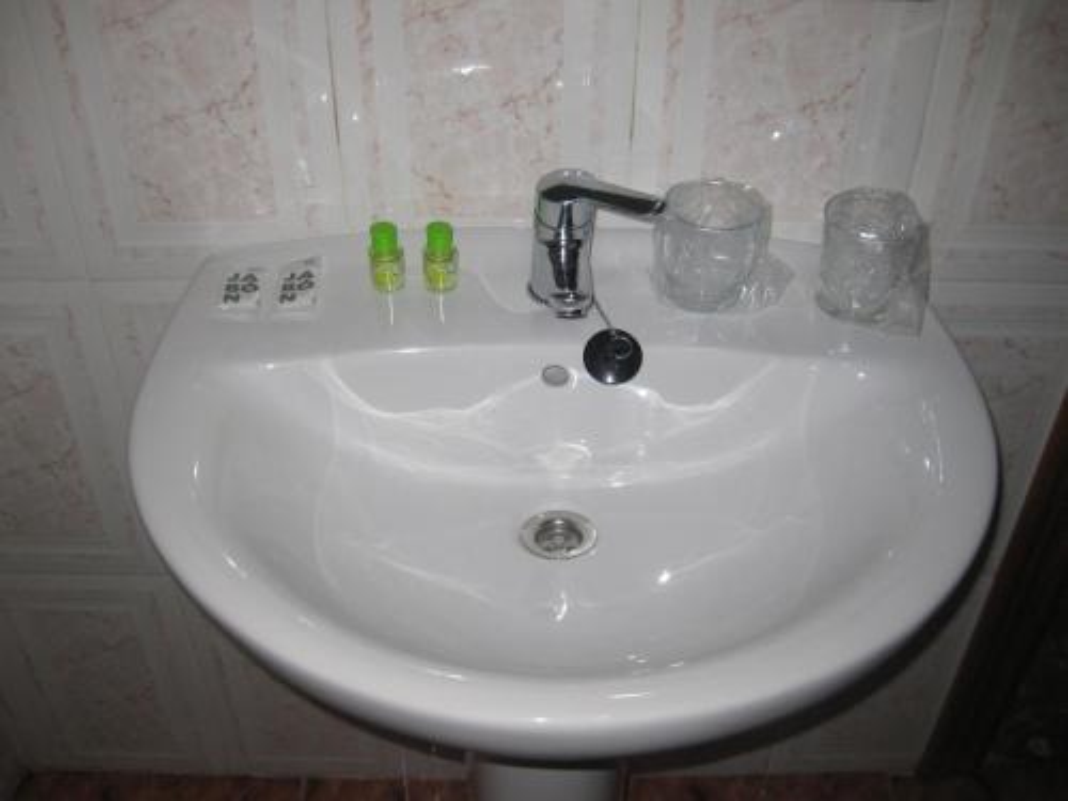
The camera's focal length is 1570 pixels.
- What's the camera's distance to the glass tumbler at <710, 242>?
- 1189 mm
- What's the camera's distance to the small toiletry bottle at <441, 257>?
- 1187 mm
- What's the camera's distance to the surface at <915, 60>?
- 1195 mm
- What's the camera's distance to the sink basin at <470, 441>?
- 1186 mm
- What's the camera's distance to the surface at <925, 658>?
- 1590 mm
